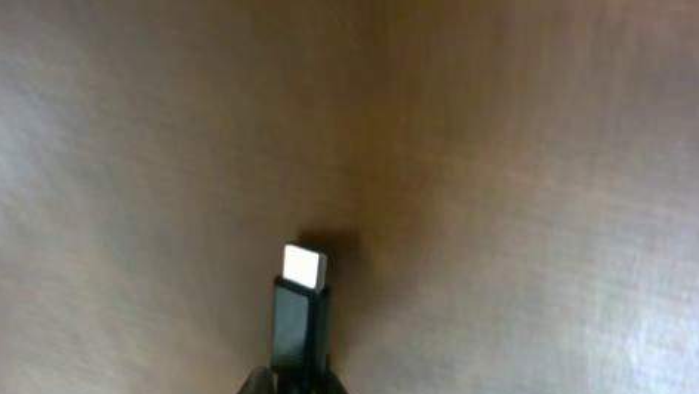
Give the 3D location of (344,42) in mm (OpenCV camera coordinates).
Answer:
(-1, -23, 73)

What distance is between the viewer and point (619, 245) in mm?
79

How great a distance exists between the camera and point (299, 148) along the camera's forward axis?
8.0 cm

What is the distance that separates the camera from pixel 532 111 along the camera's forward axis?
0.073 m

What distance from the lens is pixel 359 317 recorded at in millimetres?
91

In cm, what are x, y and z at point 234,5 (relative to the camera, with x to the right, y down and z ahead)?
(-1.8, -2.9, 7.3)

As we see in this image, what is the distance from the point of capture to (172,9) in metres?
0.074

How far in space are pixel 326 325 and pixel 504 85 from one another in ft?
0.165

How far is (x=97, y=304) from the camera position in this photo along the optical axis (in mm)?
100

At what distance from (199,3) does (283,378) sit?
66 millimetres

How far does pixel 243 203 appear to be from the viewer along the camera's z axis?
8.5cm

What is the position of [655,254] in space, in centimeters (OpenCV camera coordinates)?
(4.7, 0.9, 7.8)

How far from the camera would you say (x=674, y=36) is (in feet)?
0.221

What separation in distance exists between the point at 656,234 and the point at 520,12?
1.55 inches

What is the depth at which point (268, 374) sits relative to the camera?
0.087m

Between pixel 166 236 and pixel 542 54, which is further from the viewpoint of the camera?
pixel 166 236

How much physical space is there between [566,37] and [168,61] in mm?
60

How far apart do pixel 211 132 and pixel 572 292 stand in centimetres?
6.6

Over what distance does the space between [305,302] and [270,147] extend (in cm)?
2.7
